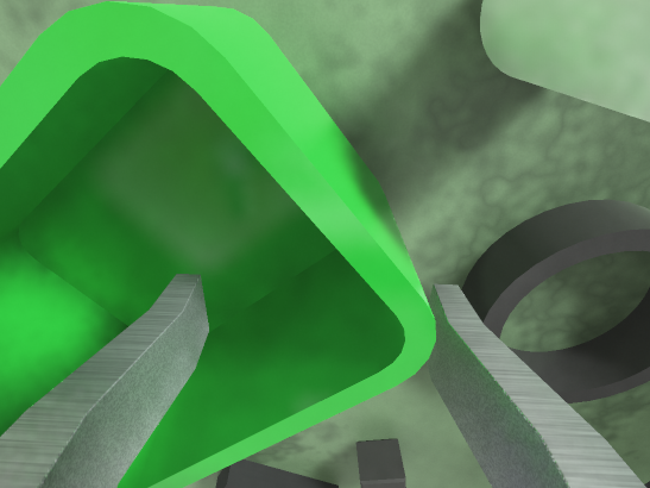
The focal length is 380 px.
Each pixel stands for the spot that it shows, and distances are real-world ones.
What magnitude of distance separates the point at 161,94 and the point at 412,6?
8.6 cm

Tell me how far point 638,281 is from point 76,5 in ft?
0.801

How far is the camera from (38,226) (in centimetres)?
15.1

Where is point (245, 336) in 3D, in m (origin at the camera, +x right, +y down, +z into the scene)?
(-0.034, 0.038, 0.158)

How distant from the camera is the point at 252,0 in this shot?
0.386 feet

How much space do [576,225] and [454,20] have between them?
0.278 feet

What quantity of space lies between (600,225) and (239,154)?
0.433 feet

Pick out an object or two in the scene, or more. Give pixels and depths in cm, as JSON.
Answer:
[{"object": "cylinder", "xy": [594, 32], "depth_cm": 7.4}, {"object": "block", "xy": [382, 471], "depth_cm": 22.0}, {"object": "bin", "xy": [158, 226], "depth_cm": 15.3}]

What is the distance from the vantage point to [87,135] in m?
0.108

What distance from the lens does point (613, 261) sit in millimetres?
173

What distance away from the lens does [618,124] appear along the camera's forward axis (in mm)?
142

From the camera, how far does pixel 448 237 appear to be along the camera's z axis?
0.164 metres

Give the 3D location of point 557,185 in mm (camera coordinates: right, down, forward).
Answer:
(90, -23, 153)

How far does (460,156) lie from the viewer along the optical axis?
146 millimetres

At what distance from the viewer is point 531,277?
146 millimetres
